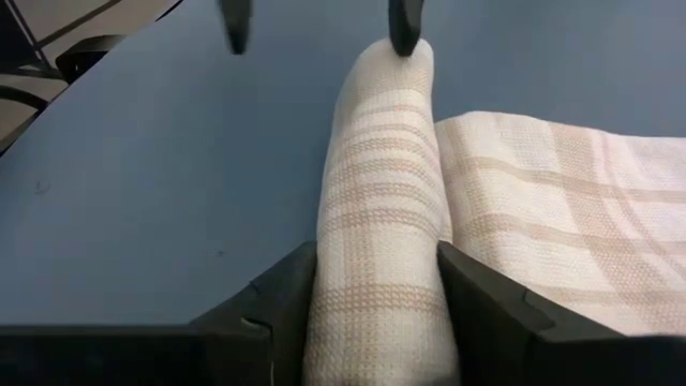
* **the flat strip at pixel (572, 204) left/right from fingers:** 8.1 cm to the right
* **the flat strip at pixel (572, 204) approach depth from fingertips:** 3.1 cm
